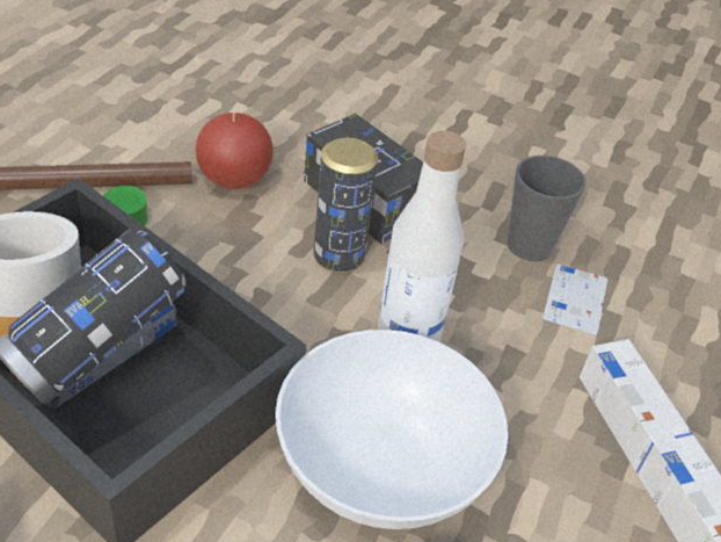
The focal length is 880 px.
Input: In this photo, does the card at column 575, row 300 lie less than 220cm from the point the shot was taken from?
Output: yep
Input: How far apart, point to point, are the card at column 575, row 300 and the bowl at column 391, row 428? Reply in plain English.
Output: They're about 26.0cm apart.
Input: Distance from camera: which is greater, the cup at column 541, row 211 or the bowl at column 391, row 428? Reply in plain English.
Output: It would be the cup.
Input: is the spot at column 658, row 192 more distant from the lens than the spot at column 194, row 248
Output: yep
